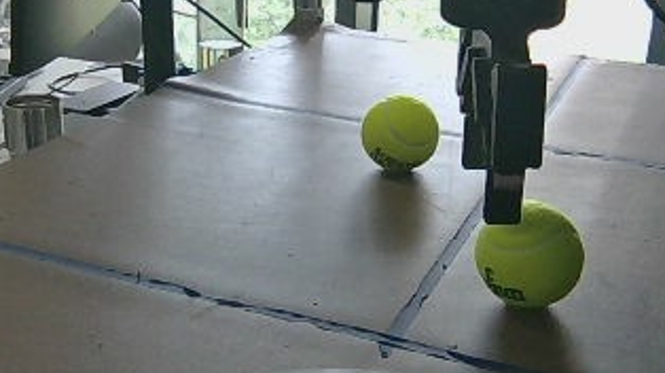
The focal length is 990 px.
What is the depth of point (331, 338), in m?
0.591
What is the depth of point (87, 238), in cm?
71.9
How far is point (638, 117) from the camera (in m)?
1.033
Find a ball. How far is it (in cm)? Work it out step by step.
Pixel: (530, 263)
Endpoints: (485, 284), (574, 231)
Size in pixels = sqrt((574 - 485)**2 + (284 - 231)**2) = 104 px
Actual size ~ 6.4 cm
Depth = focal length * actual size / size in pixels = 990 * 6.4 / 104 = 60.9 cm
